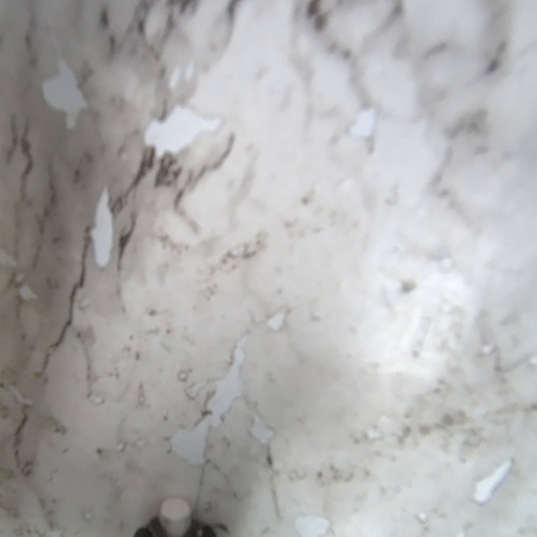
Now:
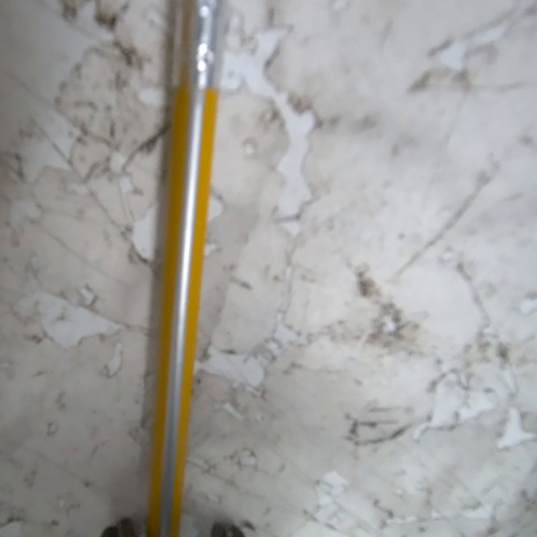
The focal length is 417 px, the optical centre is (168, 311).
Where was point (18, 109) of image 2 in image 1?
out of view
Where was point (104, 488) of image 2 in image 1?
out of view
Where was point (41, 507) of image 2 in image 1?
out of view
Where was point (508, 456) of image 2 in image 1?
out of view
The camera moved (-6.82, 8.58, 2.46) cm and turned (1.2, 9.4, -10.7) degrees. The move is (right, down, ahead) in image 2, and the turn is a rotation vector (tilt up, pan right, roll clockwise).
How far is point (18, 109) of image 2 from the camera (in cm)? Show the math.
Match in image 1: out of view, so can't triangulate
Depth ≈ 7.1 cm
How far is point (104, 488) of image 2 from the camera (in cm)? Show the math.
Match in image 1: out of view, so can't triangulate
Depth ≈ 9.4 cm
